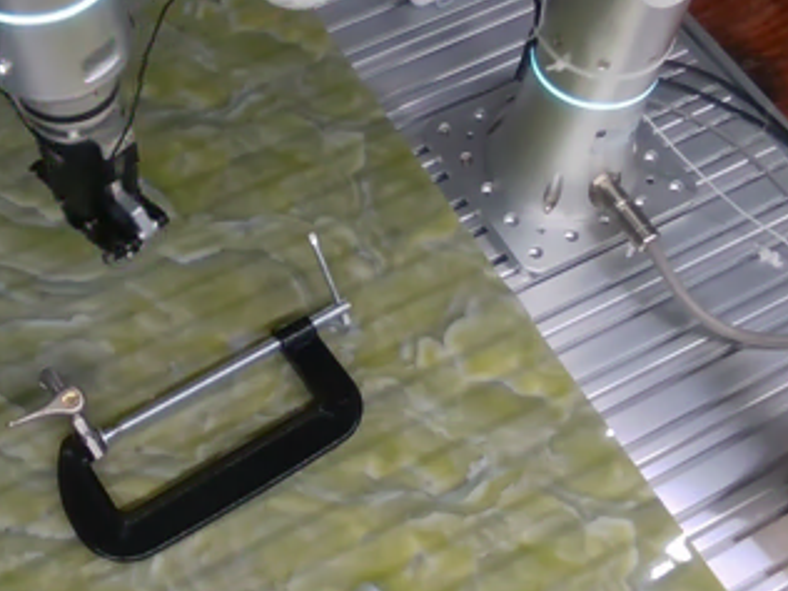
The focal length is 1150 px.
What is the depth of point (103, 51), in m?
0.724
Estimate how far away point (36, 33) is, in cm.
70.0
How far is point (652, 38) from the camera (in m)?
1.012
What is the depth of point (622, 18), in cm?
98.7
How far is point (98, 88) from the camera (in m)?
0.744
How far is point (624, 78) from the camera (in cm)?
105.0
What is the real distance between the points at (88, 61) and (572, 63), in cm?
50.9
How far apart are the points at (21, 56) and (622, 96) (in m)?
0.596
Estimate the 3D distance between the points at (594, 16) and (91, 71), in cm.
48.3
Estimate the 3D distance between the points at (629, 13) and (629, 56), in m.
0.052
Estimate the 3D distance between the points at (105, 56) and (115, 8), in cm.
3.0
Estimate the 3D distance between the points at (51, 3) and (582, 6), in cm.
51.8
